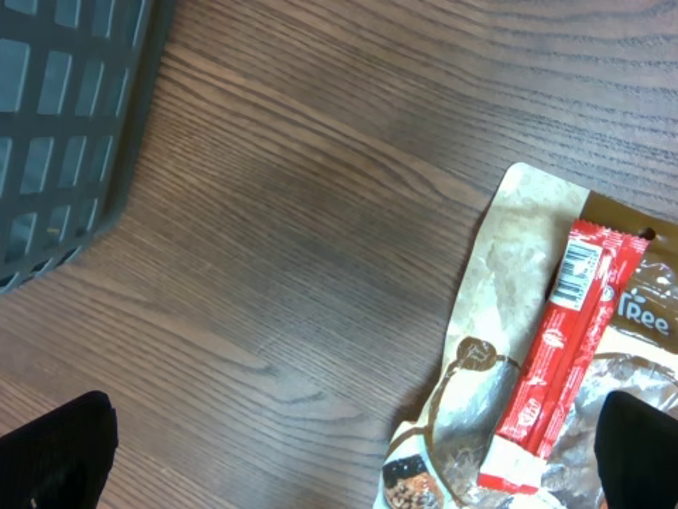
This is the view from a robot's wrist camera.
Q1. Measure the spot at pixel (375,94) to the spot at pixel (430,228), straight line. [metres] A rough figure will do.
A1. 0.08

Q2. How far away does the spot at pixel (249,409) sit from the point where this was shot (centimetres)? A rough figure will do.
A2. 32

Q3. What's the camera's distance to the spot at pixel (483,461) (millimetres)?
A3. 255

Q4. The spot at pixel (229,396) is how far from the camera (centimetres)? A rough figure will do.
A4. 32

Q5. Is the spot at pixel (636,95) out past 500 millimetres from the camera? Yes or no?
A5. no

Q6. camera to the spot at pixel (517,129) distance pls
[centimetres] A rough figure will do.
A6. 25

